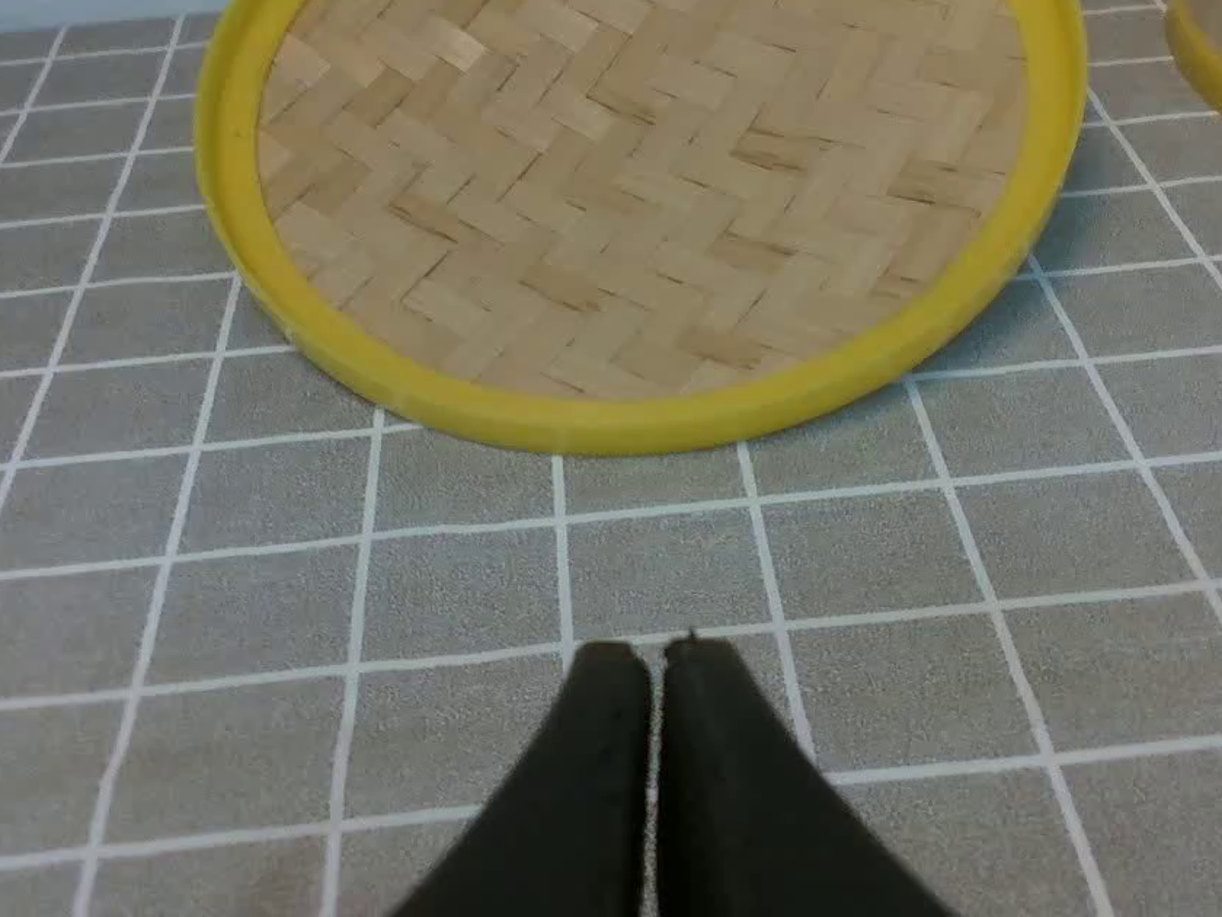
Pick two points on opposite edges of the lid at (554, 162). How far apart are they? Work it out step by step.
Real size ≈ 24.6 cm
Edges: (198, 162), (1069, 162)
Apparent size = 1069 - 198 = 871 px
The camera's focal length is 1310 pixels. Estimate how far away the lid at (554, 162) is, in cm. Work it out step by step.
Distance from the camera = focal length * real size / apparent size = 1310 * 24.6 / 871 = 37.0 cm
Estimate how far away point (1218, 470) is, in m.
0.320
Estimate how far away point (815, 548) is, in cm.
30.8
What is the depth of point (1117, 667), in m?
0.279
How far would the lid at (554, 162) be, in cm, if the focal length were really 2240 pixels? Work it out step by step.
Distance from the camera = focal length * real size / apparent size = 2240 * 24.6 / 871 = 63.3 cm
